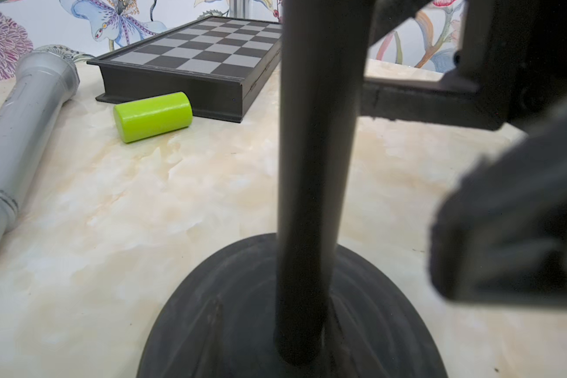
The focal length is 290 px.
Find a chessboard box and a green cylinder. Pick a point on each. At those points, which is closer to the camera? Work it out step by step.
Chessboard box: at (222, 95), depth ≈ 27.8 cm
Green cylinder: at (149, 117), depth ≈ 23.5 cm
Comparison: 23.5 < 27.8
Answer: green cylinder
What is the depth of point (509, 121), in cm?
8.3
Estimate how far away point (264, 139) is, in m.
0.263
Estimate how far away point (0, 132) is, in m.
0.186
